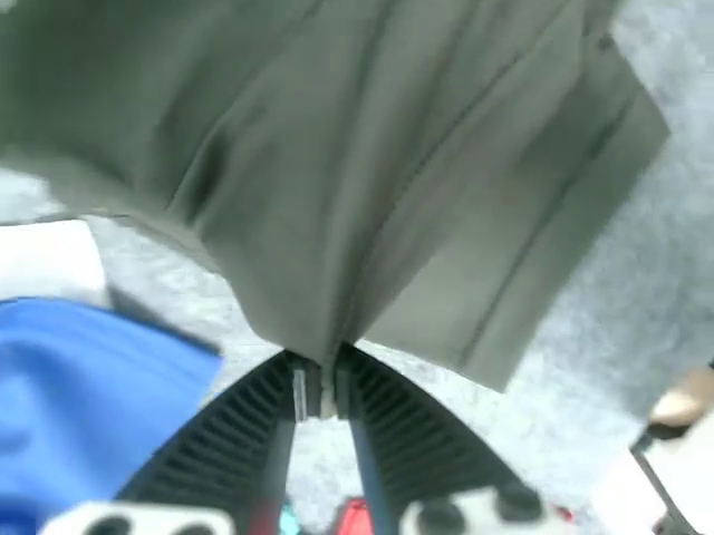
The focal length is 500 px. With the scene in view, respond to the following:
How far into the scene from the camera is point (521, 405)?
0.211 m

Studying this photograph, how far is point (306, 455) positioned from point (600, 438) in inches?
5.01

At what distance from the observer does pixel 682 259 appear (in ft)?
0.598

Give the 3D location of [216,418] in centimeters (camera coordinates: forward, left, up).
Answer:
(9.8, 2.7, -2.9)

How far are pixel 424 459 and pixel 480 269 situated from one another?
9.7 cm

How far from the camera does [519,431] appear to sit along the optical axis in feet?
0.712

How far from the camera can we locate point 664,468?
0.721ft

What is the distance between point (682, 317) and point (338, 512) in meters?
0.167

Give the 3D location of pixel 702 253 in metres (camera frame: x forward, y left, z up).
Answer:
(0.181, -0.124, 0.006)

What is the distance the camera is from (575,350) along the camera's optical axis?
0.653 ft

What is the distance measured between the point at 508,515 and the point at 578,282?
0.134 meters

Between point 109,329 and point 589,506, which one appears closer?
point 109,329

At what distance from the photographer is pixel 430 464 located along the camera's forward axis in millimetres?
87

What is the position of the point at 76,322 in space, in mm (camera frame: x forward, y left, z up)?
(174, 96, -18)

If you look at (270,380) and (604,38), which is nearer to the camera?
(270,380)

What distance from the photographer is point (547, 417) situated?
21.3 cm

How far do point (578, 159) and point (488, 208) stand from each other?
3.2cm

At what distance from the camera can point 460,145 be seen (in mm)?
155

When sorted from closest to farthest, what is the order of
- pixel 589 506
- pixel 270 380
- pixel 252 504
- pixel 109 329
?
pixel 252 504
pixel 270 380
pixel 109 329
pixel 589 506

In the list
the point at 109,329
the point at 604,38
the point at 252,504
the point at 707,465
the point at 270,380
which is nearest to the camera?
the point at 252,504

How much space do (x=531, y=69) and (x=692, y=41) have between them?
58 millimetres

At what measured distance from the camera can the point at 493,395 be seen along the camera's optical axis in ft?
0.686

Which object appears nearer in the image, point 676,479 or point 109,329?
point 109,329
